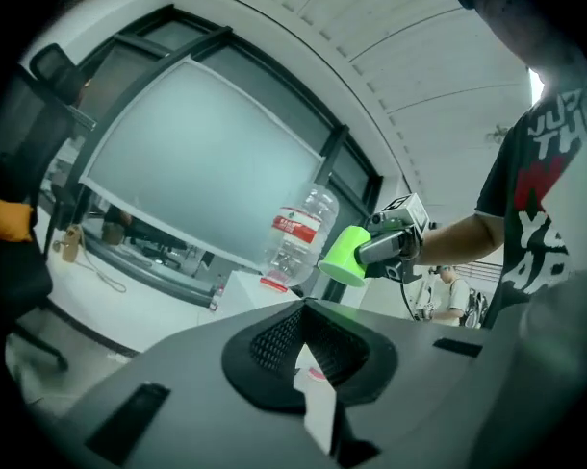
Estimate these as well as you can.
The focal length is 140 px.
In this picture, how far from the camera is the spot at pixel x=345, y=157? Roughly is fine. In camera coordinates, the spot at pixel x=345, y=157 has a depth of 1.6 m.
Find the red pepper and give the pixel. No red pepper in view, so I can't say.
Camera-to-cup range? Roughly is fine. The distance from the camera to the cup is 0.2 m.
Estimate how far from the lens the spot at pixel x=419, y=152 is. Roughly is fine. The image puts the spot at pixel x=419, y=152 at a depth of 1.4 m.
